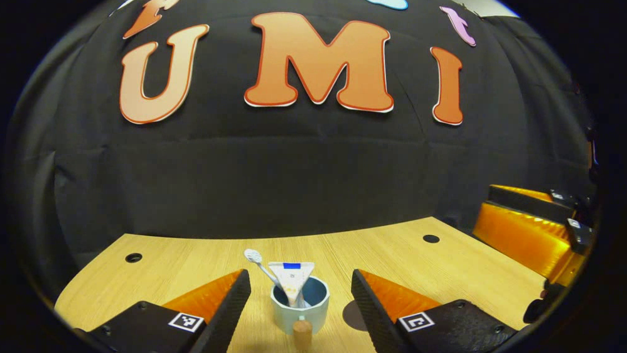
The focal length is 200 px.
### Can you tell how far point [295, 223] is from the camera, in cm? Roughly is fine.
Approximately 59cm.

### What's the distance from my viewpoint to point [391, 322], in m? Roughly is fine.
0.07m or so.

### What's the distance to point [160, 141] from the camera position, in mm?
That's 432mm.

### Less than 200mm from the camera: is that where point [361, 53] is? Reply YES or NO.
NO

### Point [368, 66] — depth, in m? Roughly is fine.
Estimated at 0.48m.

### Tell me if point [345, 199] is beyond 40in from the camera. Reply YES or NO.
NO

